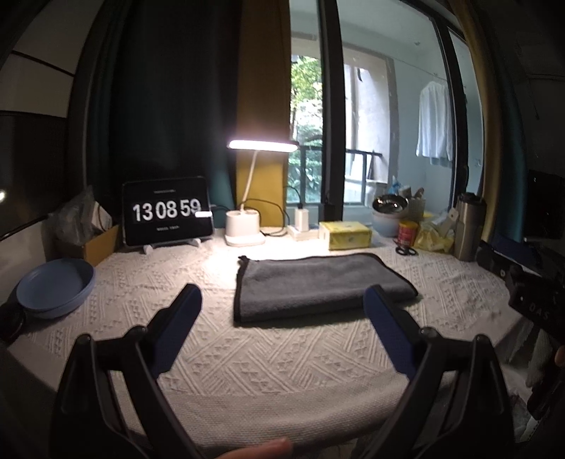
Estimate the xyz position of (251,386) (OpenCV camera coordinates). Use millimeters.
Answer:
(-29, 160, 175)

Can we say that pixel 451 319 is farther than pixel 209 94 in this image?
No

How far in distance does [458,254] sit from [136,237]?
0.833 m

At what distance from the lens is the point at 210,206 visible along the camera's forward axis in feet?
1.951

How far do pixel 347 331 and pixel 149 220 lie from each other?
0.513 meters

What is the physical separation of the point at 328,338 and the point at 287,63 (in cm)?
64.1

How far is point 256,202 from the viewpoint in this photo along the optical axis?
61.3cm

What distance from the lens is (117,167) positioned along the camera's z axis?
498 mm

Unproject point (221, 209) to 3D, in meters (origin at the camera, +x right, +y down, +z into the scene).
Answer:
(-0.175, -0.057, 0.618)

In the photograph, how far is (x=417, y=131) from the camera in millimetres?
2023

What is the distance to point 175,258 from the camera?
452mm

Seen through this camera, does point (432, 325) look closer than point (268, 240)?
Yes

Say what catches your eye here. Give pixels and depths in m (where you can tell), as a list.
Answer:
- blue plate [53,286]
- white textured tablecloth [268,357]: 0.217 m
- tablet clock [166,215]: 0.516 m
- grey towel [318,286]: 0.349 m
- lit desk lamp [247,226]: 0.584 m

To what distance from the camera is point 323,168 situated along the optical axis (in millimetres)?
796

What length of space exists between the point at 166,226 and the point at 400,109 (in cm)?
270.7

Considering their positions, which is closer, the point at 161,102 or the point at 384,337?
the point at 384,337

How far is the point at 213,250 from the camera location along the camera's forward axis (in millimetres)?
509

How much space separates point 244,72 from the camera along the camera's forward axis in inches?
18.25
